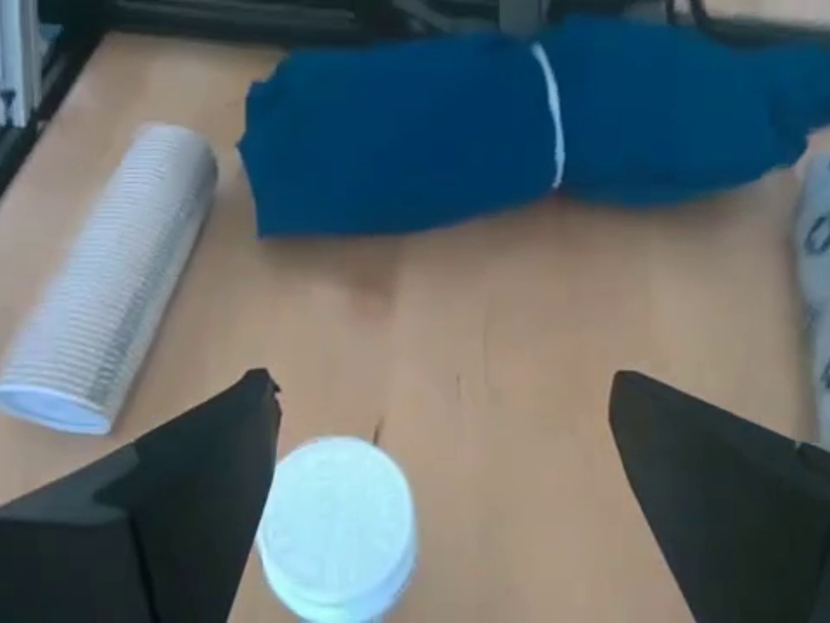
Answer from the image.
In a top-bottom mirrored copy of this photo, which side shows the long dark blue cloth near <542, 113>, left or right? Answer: Right.
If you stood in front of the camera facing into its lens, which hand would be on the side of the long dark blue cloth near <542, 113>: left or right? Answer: Left.
